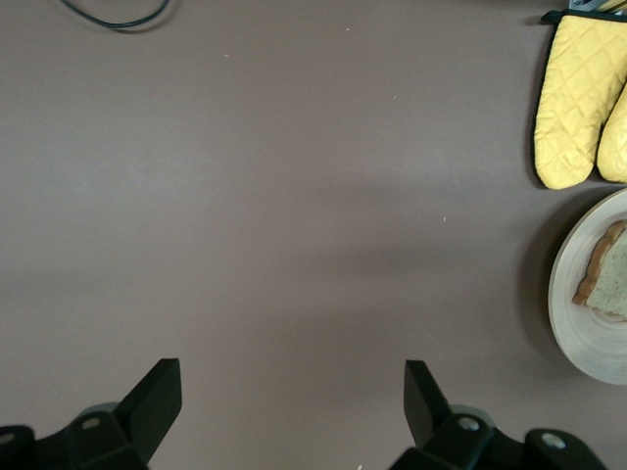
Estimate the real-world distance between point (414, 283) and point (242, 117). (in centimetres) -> ~32 centimetres
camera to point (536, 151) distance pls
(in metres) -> ~0.52 metres
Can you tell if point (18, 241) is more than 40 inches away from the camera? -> No
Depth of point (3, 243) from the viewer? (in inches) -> ~18 inches
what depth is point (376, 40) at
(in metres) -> ~0.49 metres
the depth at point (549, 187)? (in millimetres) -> ~534 millimetres
